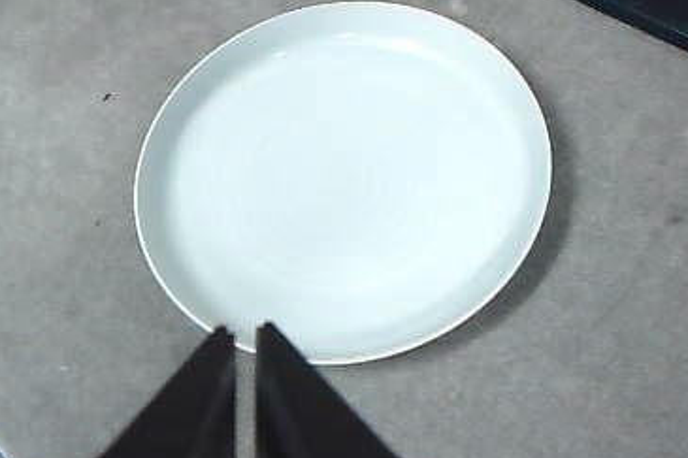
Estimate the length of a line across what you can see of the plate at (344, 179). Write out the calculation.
True size ≈ 18.5 cm
Opposite edges: (153, 119), (537, 239)
Size in the image = sqrt((537 - 153)^2 + (239 - 119)^2) = 402 px
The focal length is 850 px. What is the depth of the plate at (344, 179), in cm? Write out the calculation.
Distance = focal length * true size / size in the image = 850 * 18.5 / 402 = 39.1 cm
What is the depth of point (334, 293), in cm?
36.2
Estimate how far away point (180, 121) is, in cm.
42.1
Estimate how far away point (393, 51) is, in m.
0.42
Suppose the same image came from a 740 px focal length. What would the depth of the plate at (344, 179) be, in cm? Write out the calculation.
Distance = focal length * true size / size in the image = 740 * 18.5 / 402 = 34.1 cm
